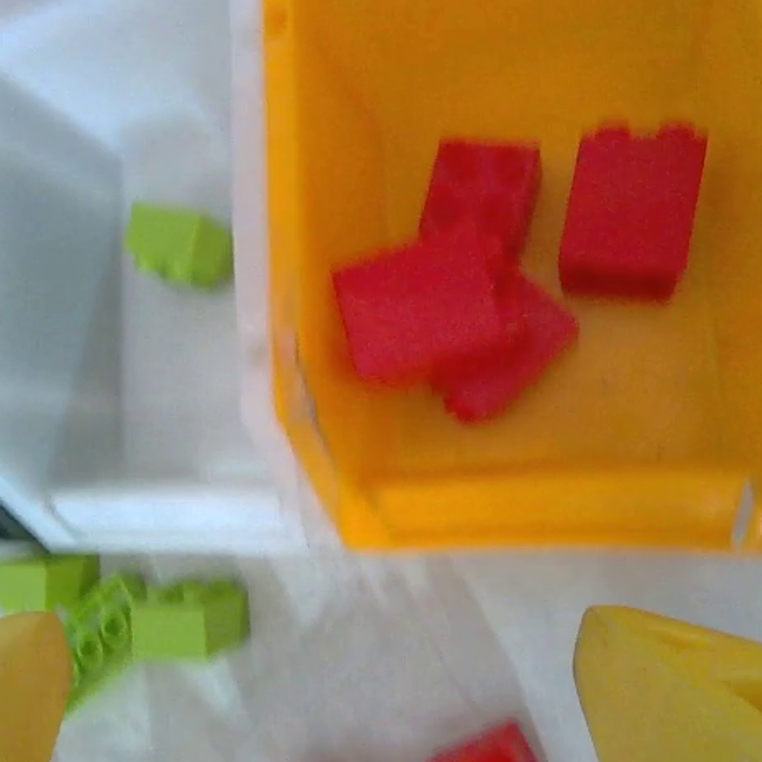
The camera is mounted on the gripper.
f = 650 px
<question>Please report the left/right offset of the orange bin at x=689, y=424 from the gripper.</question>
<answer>For the orange bin at x=689, y=424: 11.2 centimeters right.</answer>
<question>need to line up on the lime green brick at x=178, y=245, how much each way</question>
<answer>4.9 centimeters left and 1.8 centimeters up to line up with the lime green brick at x=178, y=245.</answer>
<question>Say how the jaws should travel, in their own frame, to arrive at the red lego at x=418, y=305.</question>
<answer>Measured from the fingertips in the gripper frame, the red lego at x=418, y=305 lies 2.5 centimeters right, 2.1 centimeters up and 8.8 centimeters forward.</answer>
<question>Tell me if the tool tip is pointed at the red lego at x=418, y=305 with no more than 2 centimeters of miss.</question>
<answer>no</answer>
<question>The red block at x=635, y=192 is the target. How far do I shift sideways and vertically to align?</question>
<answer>Move 8.6 centimeters right and 4.5 centimeters up to align with the red block at x=635, y=192.</answer>
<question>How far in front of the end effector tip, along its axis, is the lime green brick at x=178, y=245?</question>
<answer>16.7 centimeters ahead.</answer>
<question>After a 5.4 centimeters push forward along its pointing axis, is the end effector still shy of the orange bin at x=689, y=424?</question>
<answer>yes</answer>
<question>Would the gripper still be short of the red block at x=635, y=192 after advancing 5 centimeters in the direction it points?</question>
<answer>yes</answer>
